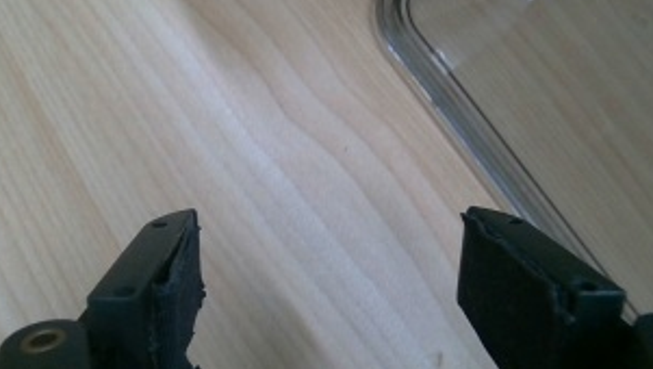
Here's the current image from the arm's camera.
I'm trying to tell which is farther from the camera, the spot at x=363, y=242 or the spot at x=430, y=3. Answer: spot at x=430, y=3
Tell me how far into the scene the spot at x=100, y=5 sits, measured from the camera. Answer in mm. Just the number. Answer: 160
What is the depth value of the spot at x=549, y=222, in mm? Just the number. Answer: 184
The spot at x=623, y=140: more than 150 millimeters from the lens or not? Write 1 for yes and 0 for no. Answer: 1
